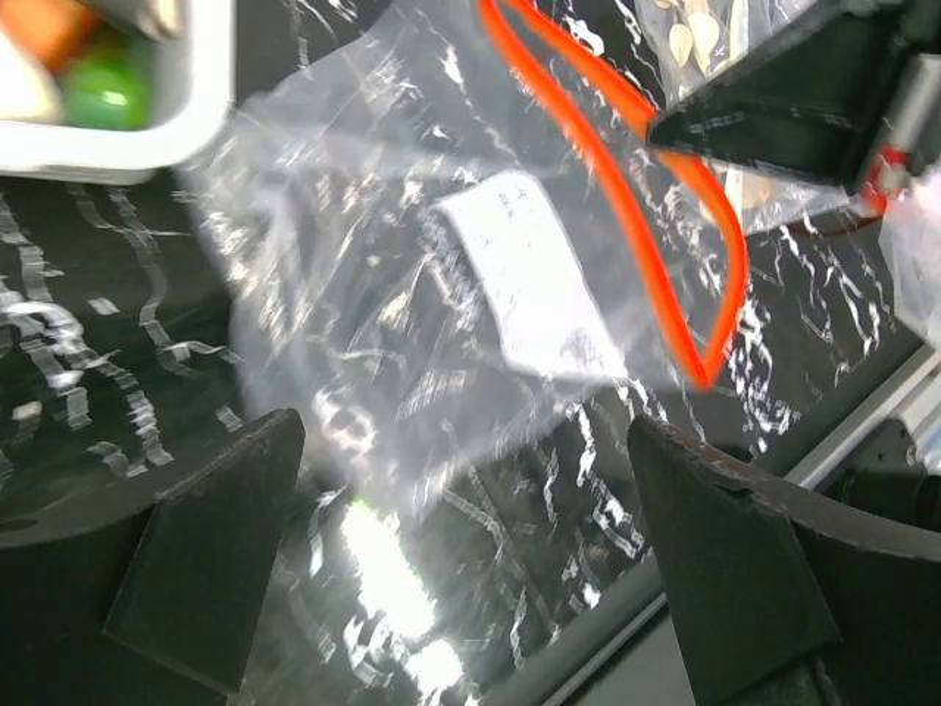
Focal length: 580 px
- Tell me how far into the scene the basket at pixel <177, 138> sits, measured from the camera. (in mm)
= 214
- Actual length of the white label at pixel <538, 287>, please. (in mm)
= 144
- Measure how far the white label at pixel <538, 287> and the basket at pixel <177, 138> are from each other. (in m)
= 0.236
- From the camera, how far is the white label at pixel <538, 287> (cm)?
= 38.8
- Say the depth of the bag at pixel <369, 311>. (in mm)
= 339
